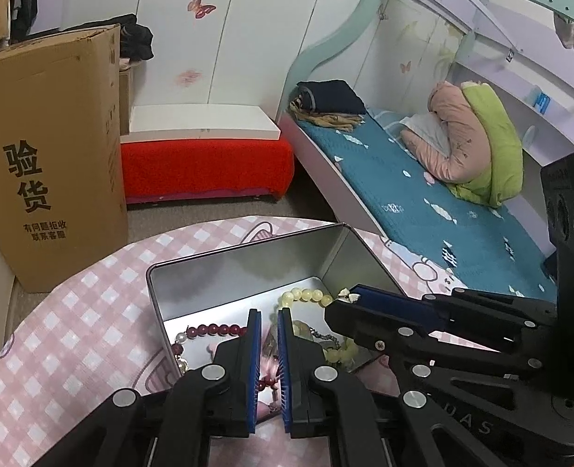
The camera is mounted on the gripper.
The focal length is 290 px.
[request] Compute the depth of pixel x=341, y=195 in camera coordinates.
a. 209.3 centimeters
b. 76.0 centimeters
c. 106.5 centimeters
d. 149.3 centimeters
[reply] c
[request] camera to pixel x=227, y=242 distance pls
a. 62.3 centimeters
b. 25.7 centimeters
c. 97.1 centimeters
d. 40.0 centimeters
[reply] b
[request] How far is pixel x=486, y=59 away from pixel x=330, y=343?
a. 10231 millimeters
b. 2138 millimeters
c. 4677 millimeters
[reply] b
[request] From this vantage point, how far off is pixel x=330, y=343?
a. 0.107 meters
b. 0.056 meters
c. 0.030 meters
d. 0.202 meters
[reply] d
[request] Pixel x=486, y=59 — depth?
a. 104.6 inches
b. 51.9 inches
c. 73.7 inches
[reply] b
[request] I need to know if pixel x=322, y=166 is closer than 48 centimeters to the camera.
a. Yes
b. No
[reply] b
